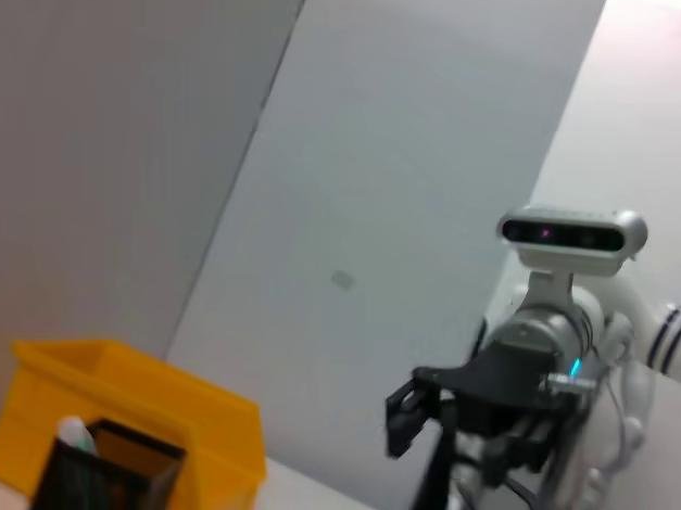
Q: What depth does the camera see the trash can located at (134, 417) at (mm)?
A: approx. 525 millimeters
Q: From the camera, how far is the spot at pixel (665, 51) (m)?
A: approx. 2.435 meters
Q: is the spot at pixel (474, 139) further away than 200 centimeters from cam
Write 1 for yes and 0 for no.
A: 0
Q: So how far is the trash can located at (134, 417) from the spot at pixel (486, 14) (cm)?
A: approx. 69.2 centimeters
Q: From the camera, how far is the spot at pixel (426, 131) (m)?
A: approx. 0.908 meters
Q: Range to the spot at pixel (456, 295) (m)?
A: approx. 0.886 meters
